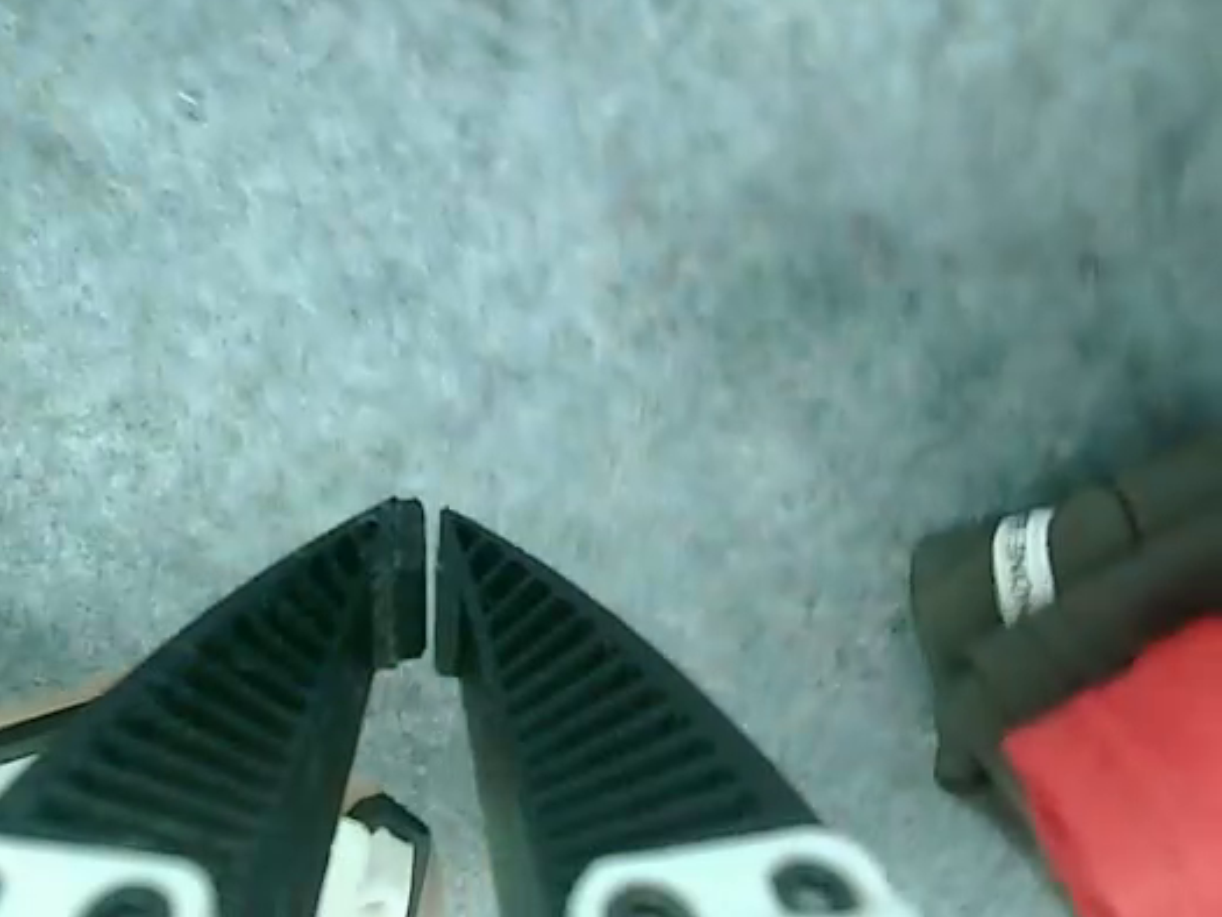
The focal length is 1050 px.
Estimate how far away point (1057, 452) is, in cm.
20.6
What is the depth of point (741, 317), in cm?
19.5
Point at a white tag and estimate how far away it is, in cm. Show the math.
Position in the image: (1022, 536)
Endpoints: (1022, 516), (1025, 616)
Span in pixels = √((1025 - 1022)² + (616 - 516)²) = 100 px
True span ≈ 1.8 cm
Depth = focal length · true span / span in pixels = 1050 · 1.8 / 100 = 18.9 cm
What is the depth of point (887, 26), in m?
0.17
